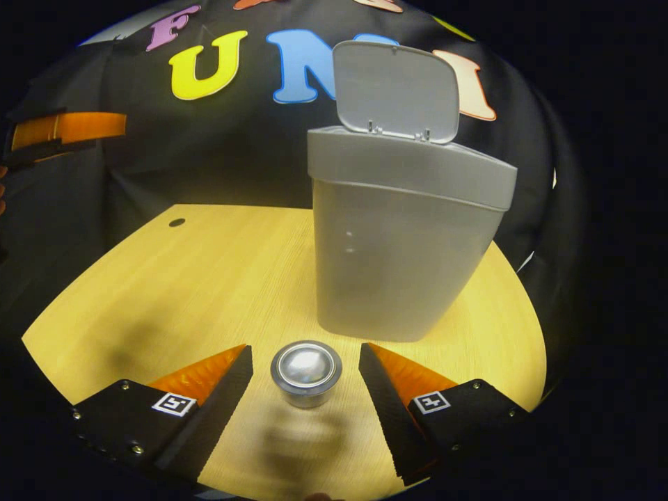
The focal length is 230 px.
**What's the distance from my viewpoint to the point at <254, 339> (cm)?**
Approximately 27.4 centimetres

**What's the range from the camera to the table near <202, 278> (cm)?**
Approximately 36.2 centimetres

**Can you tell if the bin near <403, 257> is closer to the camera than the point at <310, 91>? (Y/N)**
Y

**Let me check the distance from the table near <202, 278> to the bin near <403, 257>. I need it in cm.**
Approximately 35.3 centimetres

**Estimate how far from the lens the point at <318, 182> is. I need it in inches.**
Approximately 6.7 inches

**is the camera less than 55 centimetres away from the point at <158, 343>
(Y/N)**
Y

